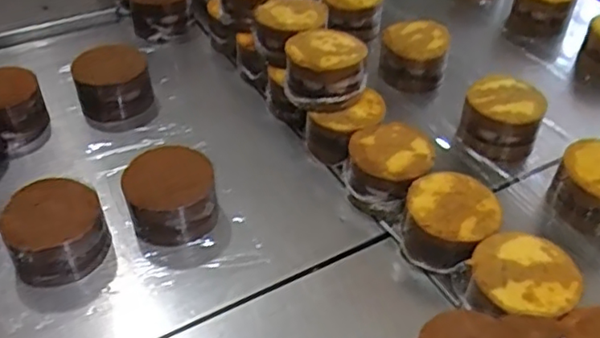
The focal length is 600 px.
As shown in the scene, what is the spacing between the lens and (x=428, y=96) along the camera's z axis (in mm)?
871

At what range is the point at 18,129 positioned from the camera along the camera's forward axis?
0.755 metres

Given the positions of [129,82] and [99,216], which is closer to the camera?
[99,216]

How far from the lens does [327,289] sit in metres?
0.609

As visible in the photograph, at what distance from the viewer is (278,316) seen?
584mm

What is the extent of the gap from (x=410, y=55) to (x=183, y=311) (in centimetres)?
47.2

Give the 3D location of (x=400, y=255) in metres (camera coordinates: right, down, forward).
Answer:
(0.108, 0.093, 0.639)

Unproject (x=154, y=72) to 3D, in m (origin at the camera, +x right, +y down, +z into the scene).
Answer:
(-0.219, -0.145, 0.898)

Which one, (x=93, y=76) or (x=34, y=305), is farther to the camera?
(x=93, y=76)

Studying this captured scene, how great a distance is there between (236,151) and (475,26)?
56.2cm

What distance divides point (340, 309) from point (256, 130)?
0.958 ft

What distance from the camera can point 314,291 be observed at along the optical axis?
1.990ft

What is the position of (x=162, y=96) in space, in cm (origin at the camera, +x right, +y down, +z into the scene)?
(-19.8, -10.3, 85.6)

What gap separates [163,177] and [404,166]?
257 mm

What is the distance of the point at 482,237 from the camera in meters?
0.590

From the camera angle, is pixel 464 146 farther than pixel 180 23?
No

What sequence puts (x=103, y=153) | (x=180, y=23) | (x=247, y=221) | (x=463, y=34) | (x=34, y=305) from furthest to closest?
(x=463, y=34) → (x=180, y=23) → (x=103, y=153) → (x=247, y=221) → (x=34, y=305)

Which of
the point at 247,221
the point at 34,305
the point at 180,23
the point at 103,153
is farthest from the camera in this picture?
the point at 180,23

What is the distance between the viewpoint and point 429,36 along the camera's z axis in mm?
837

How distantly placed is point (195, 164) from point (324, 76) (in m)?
0.188

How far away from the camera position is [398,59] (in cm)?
84.5

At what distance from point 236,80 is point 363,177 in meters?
0.294

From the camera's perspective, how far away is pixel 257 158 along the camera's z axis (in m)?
0.754
